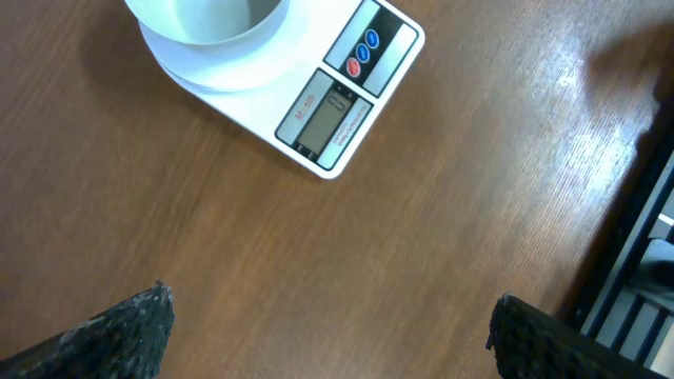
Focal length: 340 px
To get my fingers lined up with the display, which way and how far do I move sideways?
left by 13 millimeters
What's the approach-axis offset to the scale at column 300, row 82 from the fingertips?
219 millimeters
What would it take, sideways and vertically, for the arm to point at the scale?
left by 30 millimeters and up by 28 millimeters
